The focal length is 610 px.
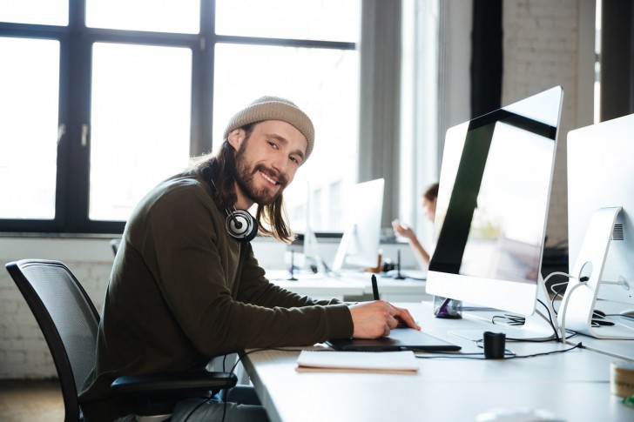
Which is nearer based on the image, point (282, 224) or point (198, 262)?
point (198, 262)

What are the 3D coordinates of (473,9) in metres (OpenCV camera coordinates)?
(1.15, -1.48, 4.52)

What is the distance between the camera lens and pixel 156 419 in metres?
1.16

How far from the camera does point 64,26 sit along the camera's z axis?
4.18m

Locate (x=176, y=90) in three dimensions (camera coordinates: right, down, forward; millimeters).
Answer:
(-996, -857, 4352)

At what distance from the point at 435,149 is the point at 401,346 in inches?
129

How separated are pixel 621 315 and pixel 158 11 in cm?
359

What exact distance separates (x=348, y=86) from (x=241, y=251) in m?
3.03

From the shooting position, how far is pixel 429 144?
4.41 metres

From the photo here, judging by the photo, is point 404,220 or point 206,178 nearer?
point 206,178

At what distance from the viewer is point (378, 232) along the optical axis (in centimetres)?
314

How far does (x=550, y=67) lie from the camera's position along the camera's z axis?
4559 mm

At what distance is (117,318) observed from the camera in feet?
4.38

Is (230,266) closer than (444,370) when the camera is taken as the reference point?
No

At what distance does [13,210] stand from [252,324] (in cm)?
349

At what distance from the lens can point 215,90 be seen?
4.38 m

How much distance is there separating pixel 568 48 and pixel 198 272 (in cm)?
419

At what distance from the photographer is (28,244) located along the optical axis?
3.98 meters

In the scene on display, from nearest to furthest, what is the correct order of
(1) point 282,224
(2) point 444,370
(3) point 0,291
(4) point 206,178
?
(2) point 444,370
(4) point 206,178
(1) point 282,224
(3) point 0,291

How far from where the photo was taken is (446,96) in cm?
441

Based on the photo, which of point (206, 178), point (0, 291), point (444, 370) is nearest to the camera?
point (444, 370)

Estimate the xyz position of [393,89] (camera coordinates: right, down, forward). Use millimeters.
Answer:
(546, -873, 4402)

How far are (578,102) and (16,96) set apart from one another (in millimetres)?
3991
